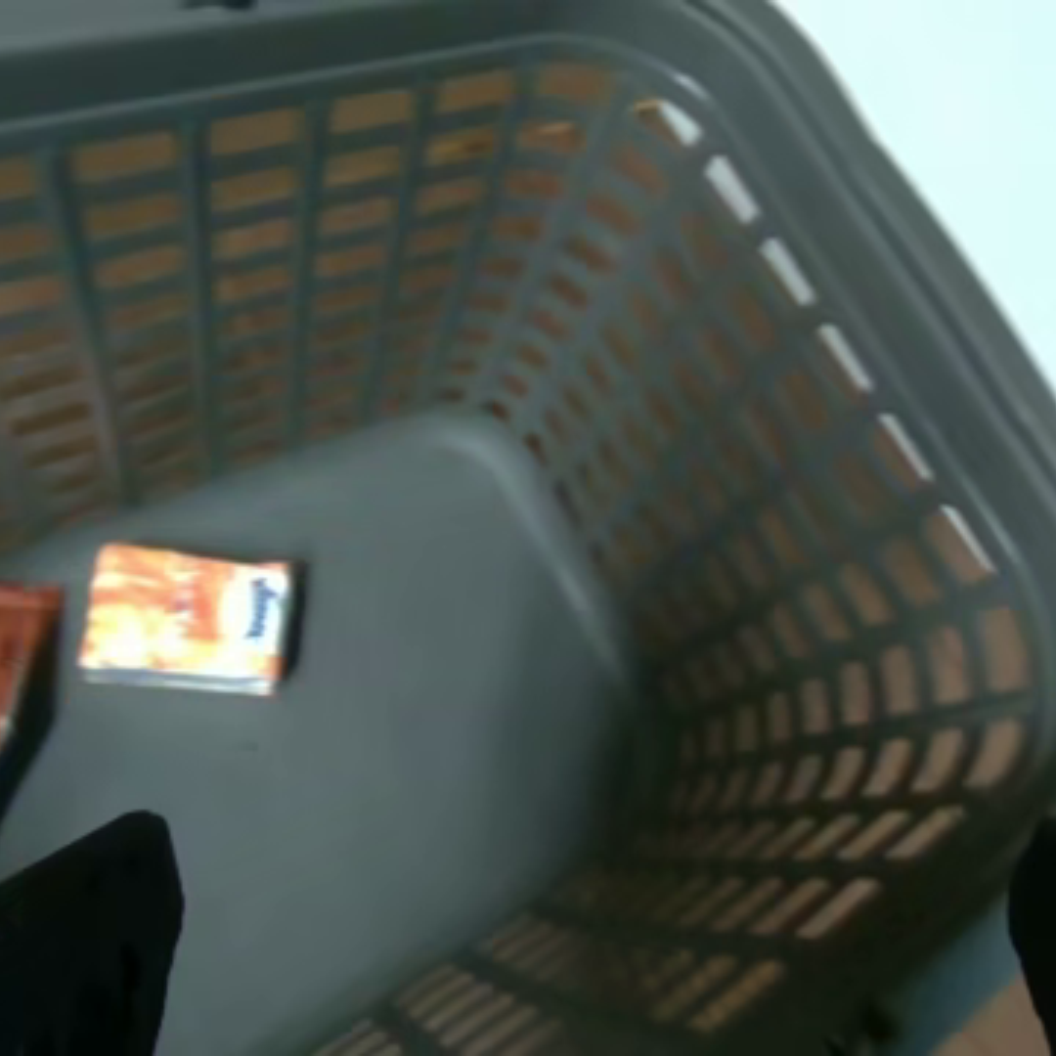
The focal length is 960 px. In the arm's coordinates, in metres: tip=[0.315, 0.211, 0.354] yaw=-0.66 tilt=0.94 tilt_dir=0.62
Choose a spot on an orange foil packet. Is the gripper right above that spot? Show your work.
Orange foil packet: pixel (192, 614)
Where the gripper would land: (281, 933)
Error right in the picture ≈ -0.053 m
Error up in the picture ≈ 0.117 m
Picture right, in the arm's axes = (cos(yaw), sin(yaw)) = (cos(-0.66), sin(-0.66)) = (0.790, -0.613)
Picture up, in the arm's axes = (-sin(yaw), cos(yaw)) = (0.613, 0.790)
Move = error right × picture right + error up × picture up = -0.053 × (0.790, -0.613) + 0.117 × (0.613, 0.790) = (0.030, 0.125) m
Goal = tip + move = (0.315, 0.211) + (0.030, 0.125) = (0.345, 0.336) m
Distance to move = √(0.030² + 0.125²) = 0.129 m
Lined up (within 0.02 m)? 0.129 ≥ 0.02, so no
